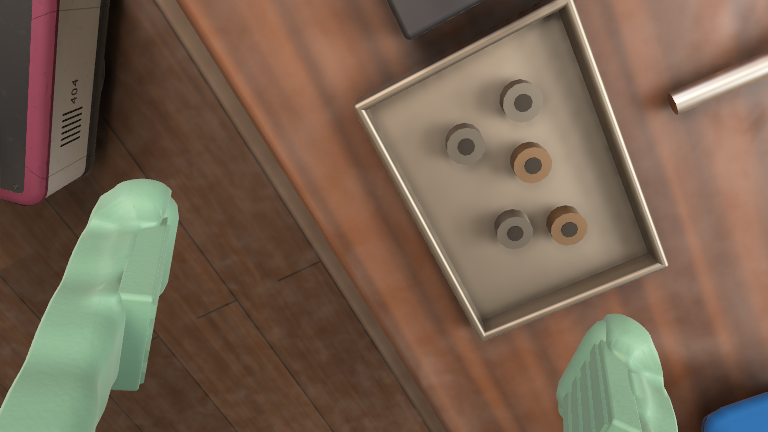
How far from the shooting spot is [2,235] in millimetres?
1266

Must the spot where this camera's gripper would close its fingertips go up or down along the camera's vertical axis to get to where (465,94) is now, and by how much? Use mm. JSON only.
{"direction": "up", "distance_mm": 102}

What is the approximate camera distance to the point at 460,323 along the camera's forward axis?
444mm

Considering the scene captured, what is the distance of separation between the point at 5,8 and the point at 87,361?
3.258 feet

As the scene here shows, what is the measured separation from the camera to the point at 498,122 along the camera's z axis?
0.370m

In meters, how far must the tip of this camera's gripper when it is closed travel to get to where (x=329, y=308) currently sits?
1.219

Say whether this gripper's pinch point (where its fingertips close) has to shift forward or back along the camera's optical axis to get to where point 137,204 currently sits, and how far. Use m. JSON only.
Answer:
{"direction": "back", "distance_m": 0.023}

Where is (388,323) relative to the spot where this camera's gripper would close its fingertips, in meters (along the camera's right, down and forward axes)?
(0.004, 0.069, 0.311)

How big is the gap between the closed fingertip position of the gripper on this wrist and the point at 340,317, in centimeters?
123.0

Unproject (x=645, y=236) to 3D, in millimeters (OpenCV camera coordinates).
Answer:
(190, 15, 391)

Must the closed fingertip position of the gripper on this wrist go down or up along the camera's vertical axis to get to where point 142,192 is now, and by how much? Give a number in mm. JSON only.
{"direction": "up", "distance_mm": 25}

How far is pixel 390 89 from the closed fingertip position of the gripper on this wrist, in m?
0.234

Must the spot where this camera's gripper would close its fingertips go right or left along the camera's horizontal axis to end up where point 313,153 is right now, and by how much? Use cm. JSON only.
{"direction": "left", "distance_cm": 5.0}

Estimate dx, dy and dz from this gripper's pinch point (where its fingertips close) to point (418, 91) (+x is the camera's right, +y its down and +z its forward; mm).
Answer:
(24, -104, 228)

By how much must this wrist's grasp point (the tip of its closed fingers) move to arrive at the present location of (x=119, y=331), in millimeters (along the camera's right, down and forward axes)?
(-43, -1, -45)

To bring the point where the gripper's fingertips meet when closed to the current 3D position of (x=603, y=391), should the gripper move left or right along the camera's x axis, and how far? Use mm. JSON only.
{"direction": "right", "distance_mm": 46}

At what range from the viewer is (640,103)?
0.369 metres

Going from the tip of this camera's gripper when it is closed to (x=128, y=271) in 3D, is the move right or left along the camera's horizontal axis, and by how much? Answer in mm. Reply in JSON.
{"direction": "left", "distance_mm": 45}

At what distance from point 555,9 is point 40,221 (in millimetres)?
1299

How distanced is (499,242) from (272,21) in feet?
0.736
